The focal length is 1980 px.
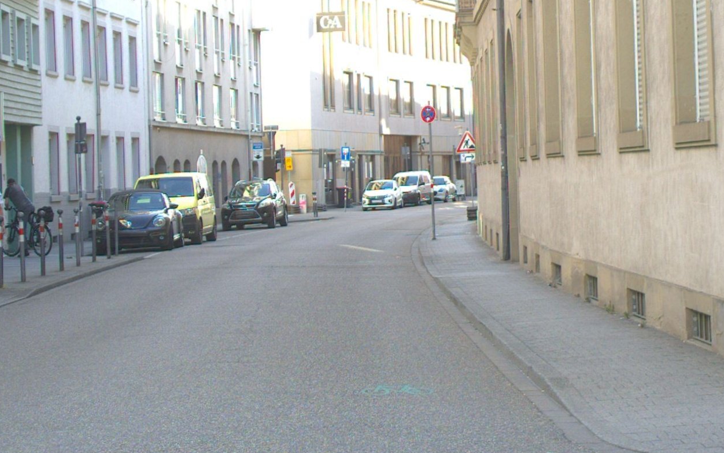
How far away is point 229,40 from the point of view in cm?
7407

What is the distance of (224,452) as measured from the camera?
1076 cm

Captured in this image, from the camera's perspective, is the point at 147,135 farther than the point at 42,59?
Yes

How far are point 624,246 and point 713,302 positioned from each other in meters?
4.55

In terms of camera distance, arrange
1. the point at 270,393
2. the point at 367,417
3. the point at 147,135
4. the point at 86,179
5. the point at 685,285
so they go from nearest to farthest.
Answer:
the point at 367,417 < the point at 270,393 < the point at 685,285 < the point at 86,179 < the point at 147,135

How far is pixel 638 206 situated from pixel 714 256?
366 cm

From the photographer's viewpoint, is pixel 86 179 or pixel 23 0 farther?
pixel 86 179

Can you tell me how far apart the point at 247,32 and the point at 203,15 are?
25.3ft

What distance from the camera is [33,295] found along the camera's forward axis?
28.4m

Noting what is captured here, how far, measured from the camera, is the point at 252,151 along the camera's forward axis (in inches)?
3094

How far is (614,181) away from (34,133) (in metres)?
27.1

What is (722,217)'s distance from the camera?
15314 millimetres

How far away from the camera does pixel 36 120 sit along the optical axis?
1760 inches

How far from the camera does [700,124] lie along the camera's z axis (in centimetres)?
1624

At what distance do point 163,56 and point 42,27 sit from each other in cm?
1753

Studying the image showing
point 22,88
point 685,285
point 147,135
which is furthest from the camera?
point 147,135

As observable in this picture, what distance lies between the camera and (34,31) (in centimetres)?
4455

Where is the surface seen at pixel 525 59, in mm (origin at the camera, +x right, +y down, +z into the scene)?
(2801, -2832, 33953)

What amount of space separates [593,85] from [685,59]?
5.55 metres

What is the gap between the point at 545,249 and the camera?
100 ft

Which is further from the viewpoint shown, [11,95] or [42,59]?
[42,59]

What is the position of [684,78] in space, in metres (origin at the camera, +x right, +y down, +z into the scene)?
(2.71, -1.23, 16.67)

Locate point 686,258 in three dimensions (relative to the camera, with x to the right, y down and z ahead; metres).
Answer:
(2.76, 0.27, 16.93)
